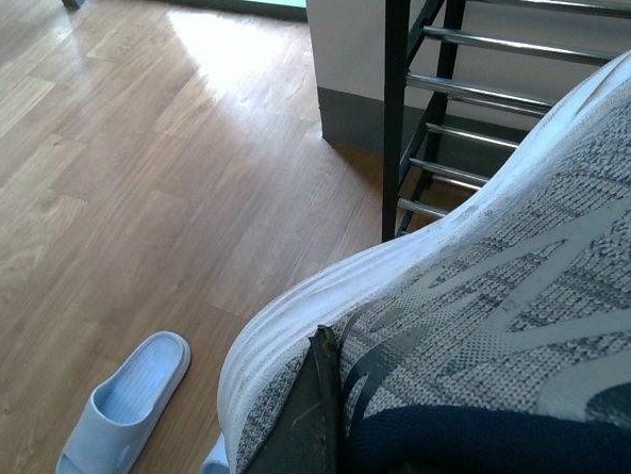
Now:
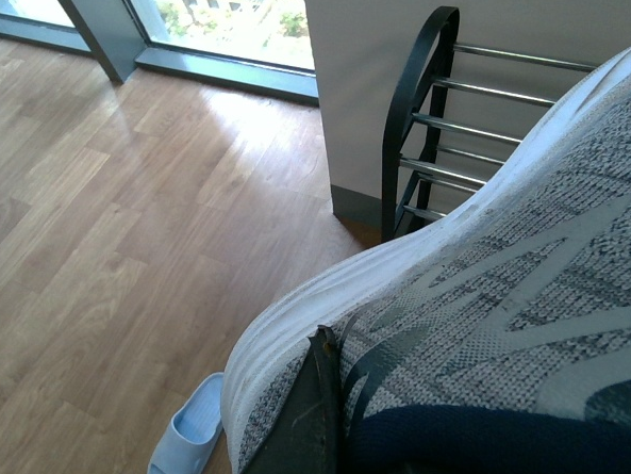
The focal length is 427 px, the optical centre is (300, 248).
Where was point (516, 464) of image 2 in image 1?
on the gripper
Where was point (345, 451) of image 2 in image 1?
on the gripper
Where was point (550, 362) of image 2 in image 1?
on the gripper
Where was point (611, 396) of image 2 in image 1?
on the gripper
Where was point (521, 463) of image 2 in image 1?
on the gripper
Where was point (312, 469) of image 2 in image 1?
on the gripper
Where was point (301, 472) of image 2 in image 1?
on the gripper
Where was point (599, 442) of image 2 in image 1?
on the gripper
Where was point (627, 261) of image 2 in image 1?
on the gripper
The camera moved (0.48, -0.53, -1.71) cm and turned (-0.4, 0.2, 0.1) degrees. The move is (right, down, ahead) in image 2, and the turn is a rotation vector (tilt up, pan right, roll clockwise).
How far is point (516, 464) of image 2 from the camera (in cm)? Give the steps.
In image 1: it moves with the camera, so can't triangulate
Depth by eye ~ 6.1 cm
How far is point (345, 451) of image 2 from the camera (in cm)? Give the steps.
In image 1: it moves with the camera, so can't triangulate
Depth by eye ~ 6.9 cm
